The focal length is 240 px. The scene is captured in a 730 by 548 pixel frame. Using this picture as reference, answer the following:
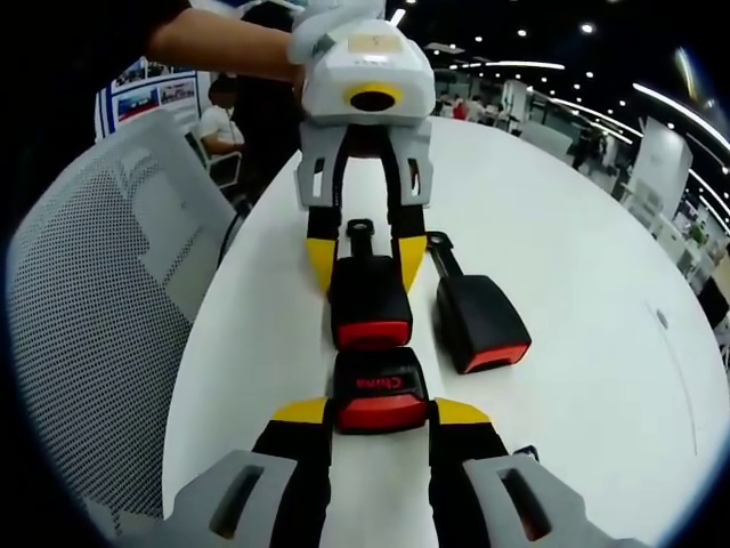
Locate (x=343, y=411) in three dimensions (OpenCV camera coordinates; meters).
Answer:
(-0.014, 0.063, 0.106)

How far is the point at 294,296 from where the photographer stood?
0.195 meters

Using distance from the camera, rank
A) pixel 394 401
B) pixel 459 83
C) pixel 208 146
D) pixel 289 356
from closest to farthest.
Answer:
pixel 394 401
pixel 289 356
pixel 208 146
pixel 459 83

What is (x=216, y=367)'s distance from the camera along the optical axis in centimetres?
14.5

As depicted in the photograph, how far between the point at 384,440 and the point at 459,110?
20.121 ft

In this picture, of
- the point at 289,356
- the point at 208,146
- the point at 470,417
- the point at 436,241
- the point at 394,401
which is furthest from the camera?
the point at 208,146

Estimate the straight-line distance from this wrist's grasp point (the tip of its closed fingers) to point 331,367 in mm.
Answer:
42

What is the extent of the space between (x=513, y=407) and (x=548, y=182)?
62.6 cm

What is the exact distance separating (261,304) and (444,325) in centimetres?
14.7

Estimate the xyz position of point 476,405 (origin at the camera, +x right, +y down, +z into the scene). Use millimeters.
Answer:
(68, 80, 132)

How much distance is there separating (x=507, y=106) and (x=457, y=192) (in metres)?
5.994

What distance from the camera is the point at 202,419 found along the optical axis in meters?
0.115

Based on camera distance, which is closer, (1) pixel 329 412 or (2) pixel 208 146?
(1) pixel 329 412

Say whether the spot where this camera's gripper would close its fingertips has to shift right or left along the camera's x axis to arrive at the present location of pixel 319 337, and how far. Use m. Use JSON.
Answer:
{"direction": "left", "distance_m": 0.041}

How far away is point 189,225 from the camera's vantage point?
22.1cm

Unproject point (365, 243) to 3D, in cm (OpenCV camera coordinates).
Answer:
(-0.6, -3.8, 23.5)

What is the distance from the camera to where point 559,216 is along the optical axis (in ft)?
1.102

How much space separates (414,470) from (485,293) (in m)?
0.127

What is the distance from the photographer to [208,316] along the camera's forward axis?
175 millimetres

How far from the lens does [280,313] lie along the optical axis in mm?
182

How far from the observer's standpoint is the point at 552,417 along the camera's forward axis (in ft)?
0.387

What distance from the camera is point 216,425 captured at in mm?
115

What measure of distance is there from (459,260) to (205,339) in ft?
0.797

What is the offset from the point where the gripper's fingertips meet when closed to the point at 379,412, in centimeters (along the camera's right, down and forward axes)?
(0.0, 0.2, -1.9)

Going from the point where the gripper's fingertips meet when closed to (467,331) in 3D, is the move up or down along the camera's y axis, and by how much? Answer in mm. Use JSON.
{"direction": "up", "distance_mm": 31}

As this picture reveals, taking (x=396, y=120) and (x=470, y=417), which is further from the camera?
(x=396, y=120)

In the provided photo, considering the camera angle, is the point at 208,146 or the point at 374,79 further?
the point at 208,146
